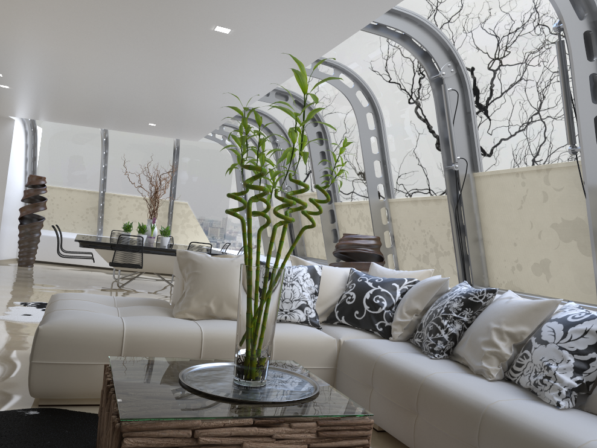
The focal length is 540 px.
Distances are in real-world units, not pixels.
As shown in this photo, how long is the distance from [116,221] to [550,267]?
10085 millimetres

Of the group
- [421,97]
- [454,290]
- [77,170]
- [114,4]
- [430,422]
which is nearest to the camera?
[430,422]

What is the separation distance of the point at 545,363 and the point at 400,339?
1190 millimetres

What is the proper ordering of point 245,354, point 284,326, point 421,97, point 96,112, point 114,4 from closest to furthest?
1. point 245,354
2. point 284,326
3. point 114,4
4. point 421,97
5. point 96,112

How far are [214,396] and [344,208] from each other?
585cm

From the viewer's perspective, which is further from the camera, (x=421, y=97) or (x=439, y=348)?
(x=421, y=97)

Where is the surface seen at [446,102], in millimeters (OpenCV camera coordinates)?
(1390, -1132, 5005)

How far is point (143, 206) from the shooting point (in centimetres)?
1231

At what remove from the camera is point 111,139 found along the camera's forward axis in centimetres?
1188

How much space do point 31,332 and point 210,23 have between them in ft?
10.5

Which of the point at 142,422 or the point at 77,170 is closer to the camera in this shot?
the point at 142,422

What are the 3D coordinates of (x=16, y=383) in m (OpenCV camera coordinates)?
(-1.76, 0.99, 3.34)

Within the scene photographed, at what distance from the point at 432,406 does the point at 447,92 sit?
329 cm

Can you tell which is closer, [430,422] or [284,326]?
[430,422]

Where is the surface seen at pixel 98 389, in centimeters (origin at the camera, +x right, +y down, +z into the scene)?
(-113, 93, 302)

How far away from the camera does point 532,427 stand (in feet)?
6.84

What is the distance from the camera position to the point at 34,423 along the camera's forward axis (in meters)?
2.70

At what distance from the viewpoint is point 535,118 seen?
4438mm

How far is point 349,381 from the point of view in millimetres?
3382

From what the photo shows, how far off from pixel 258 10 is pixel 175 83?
107 inches

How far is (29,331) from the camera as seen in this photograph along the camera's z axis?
4.85 metres

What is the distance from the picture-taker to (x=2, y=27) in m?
5.44

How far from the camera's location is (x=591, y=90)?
3.86m
